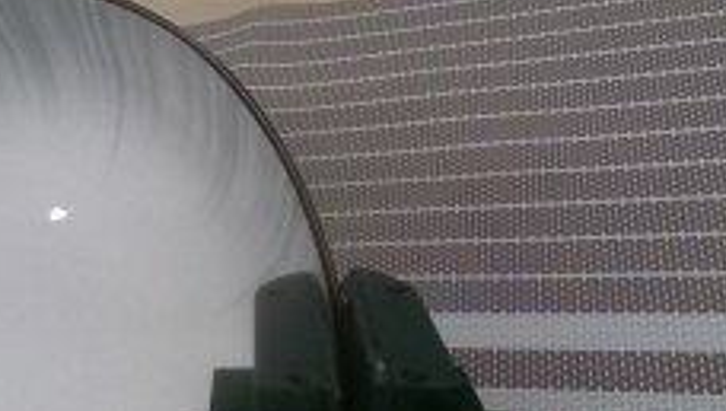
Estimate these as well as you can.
Say how far the surface at (332,144) is from the surface at (27,151). No need to be exact.
Somewhere around 0.12 m.
The surface at (332,144) or the surface at (106,218), farther from camera?
It's the surface at (332,144).
Camera distance of the surface at (546,160)? No need to be exact.
Approximately 0.24 m.
Give the depth of the surface at (27,151) relative to the camera. No need to be exact.
0.16 m or so.
